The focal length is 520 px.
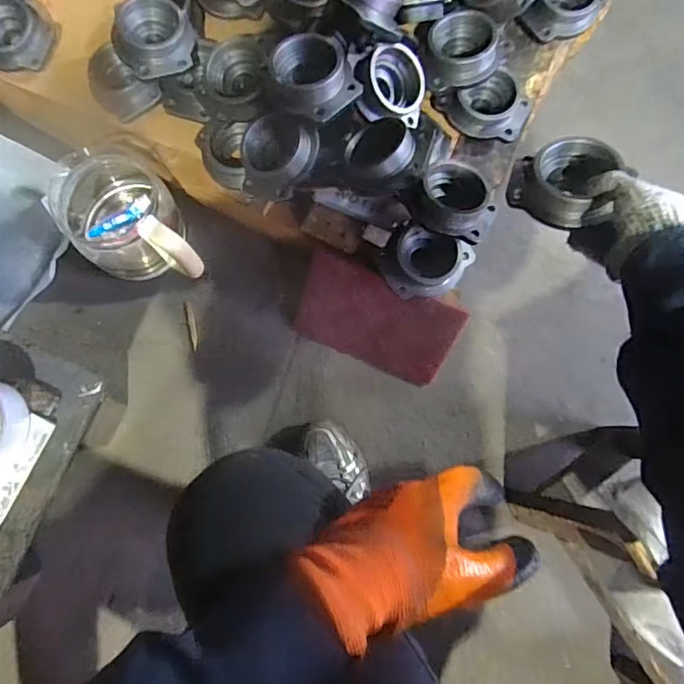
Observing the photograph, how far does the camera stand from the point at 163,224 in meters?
0.679

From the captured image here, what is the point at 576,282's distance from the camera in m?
0.870

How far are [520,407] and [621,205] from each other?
40.9cm

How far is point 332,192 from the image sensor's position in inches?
27.42

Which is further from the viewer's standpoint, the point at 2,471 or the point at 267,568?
the point at 2,471

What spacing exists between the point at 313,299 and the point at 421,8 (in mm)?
414

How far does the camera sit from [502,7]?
0.692 m

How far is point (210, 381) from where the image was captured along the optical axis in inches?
31.37

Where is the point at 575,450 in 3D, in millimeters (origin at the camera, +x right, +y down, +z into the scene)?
(342, 160, 786)

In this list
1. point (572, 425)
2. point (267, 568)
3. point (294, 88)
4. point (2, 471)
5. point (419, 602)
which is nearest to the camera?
point (419, 602)

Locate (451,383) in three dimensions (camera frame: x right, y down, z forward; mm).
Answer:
(166, 65, 806)

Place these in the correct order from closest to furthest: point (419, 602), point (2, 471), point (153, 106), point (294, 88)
point (419, 602)
point (2, 471)
point (294, 88)
point (153, 106)

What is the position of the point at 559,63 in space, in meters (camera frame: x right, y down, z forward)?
(0.321, -0.414, 0.792)

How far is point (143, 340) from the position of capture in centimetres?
80.1

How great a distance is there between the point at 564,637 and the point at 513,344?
0.427 m

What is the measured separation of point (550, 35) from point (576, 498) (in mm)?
652

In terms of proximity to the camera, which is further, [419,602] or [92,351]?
[92,351]

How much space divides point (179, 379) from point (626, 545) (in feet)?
2.004

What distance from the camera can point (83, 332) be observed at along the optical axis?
808 millimetres

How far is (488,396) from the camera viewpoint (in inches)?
31.71

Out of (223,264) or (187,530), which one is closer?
(187,530)

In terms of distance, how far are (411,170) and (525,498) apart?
1.456 ft

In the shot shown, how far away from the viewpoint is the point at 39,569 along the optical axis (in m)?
0.723
